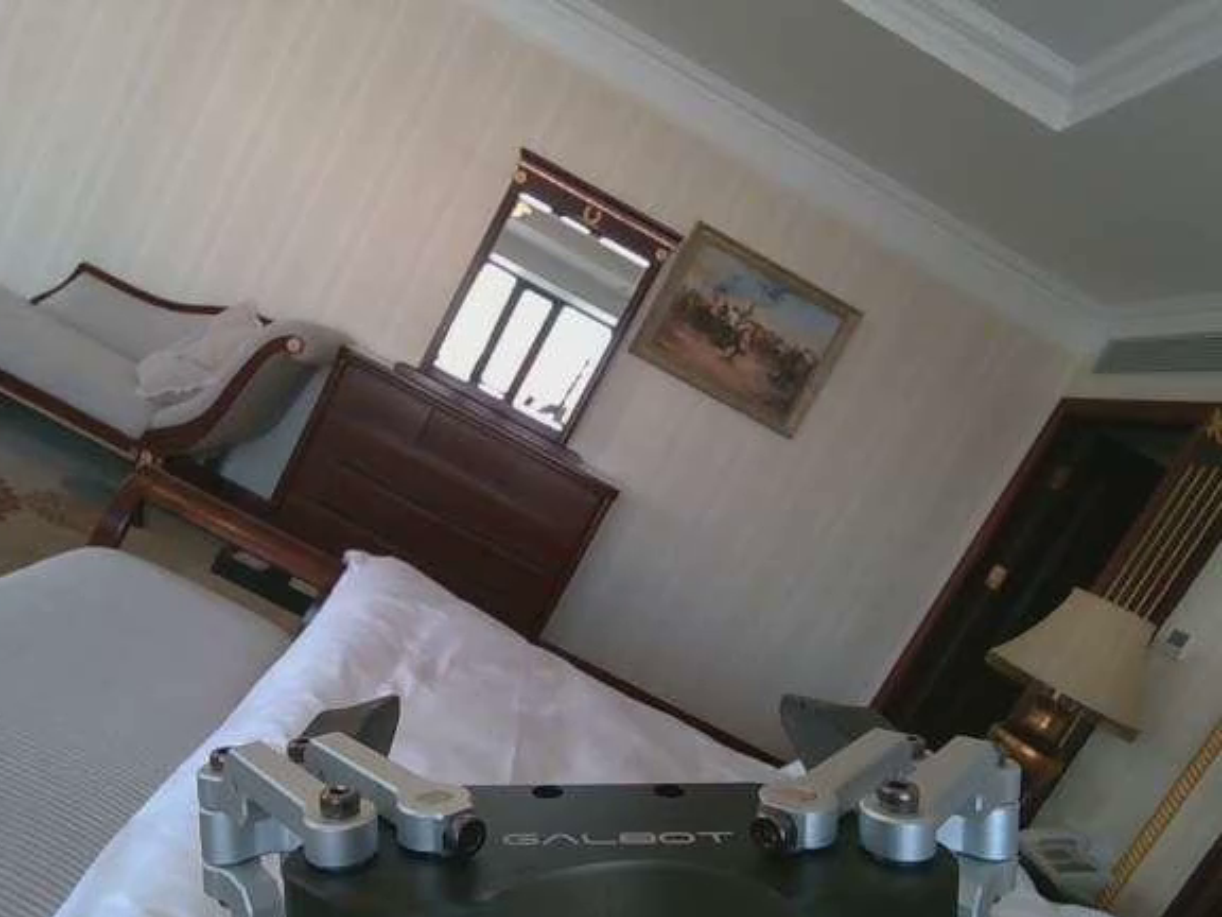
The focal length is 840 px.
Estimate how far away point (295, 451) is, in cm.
308.6
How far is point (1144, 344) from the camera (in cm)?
321.6
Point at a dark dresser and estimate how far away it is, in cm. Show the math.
Location: (435, 480)
Endpoints: (303, 429), (578, 562)
Span in the image = √((578 − 303)² + (562 − 429)²) = 305 px
Real span ≈ 113.2 cm
Distance = focal length × real span / span in the image = 840 × 113.2 / 305 = 311.8 cm
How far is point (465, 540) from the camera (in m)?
3.150
